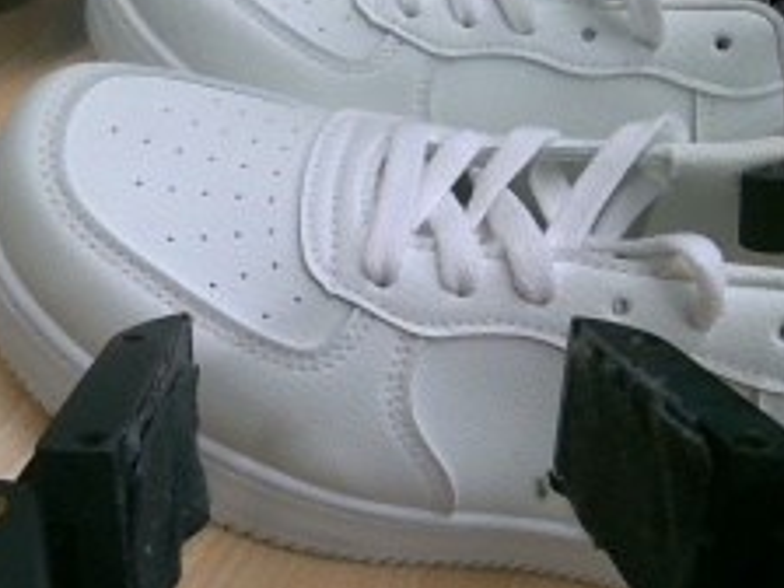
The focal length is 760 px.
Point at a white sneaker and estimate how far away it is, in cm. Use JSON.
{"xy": [176, 194], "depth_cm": 16.4}
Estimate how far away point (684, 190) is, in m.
0.17
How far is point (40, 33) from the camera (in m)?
0.25
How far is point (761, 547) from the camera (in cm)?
7.3
